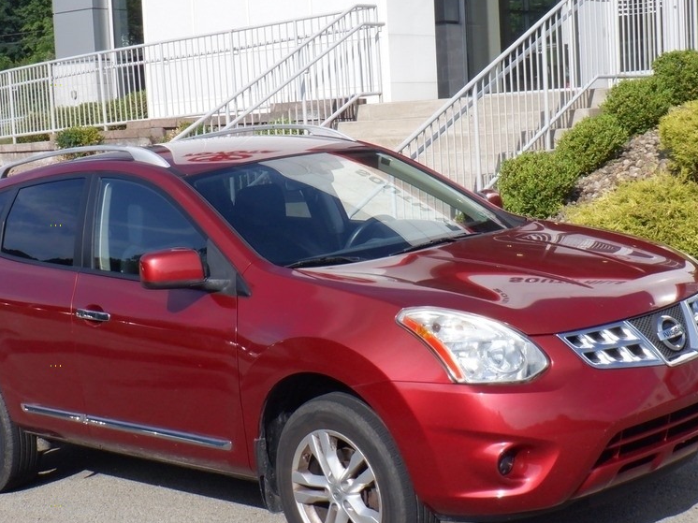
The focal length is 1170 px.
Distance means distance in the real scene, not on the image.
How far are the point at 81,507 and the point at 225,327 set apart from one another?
177 cm

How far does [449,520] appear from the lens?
4358 mm

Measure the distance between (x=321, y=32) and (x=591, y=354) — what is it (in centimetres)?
1195

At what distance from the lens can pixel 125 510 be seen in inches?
235

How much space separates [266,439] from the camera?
488 centimetres

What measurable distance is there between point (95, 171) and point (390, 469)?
8.05ft

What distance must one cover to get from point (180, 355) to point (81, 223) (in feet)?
3.74

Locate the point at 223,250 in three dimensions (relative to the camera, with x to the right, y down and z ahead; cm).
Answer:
(-55, -5, 511)

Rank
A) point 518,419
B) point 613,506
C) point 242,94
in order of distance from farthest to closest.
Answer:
point 242,94, point 613,506, point 518,419

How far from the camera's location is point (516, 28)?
752 inches

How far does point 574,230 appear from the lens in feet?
18.8

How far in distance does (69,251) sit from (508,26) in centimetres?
1440

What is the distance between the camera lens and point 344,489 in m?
4.57

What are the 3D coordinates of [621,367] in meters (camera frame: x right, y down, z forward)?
(1.00, 0.39, 4.31)

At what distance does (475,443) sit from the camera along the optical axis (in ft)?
13.8

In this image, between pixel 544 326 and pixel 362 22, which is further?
pixel 362 22

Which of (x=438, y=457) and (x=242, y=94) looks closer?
(x=438, y=457)

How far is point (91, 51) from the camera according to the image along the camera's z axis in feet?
78.1

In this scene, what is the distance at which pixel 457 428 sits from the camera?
421 cm

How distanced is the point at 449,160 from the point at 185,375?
285 inches

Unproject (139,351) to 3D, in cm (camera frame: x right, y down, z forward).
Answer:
(-95, 41, 530)

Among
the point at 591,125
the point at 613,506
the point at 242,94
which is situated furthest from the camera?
the point at 242,94

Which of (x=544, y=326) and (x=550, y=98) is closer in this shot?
(x=544, y=326)
